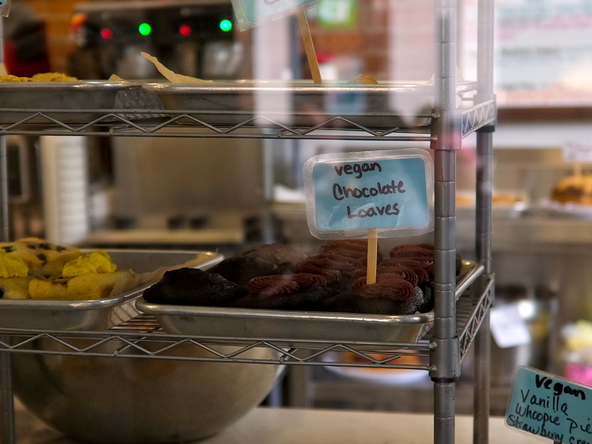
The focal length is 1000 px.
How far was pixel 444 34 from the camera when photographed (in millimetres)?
971

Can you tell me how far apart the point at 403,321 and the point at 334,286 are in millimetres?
111

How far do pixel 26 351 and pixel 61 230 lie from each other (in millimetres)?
2384

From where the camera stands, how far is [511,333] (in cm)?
210

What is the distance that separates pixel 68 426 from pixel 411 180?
0.78 m

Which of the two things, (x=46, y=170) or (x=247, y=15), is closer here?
(x=247, y=15)

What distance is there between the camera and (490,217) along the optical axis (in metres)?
1.46

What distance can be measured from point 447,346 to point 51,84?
1.78ft

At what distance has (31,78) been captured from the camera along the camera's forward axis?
1229 mm

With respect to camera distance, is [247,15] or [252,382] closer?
[247,15]

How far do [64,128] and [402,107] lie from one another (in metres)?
0.39

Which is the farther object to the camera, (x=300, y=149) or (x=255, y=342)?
(x=300, y=149)

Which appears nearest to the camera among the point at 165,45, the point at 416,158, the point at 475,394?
the point at 416,158

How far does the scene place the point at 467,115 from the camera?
3.54 ft

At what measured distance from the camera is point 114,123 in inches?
45.0

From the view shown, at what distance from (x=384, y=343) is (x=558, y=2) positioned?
2.52m

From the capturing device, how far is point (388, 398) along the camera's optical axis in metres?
3.09

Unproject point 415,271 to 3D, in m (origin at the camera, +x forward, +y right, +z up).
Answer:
(1.18, 0.14, -0.06)

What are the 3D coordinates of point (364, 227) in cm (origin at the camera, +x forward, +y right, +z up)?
(105, 7, -1)

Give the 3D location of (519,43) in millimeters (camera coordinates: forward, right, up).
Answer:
(3350, 745, 595)

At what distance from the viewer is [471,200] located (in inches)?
101

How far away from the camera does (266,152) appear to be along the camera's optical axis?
10.8 feet

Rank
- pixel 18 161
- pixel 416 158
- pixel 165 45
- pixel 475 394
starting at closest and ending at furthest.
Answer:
pixel 416 158, pixel 475 394, pixel 18 161, pixel 165 45
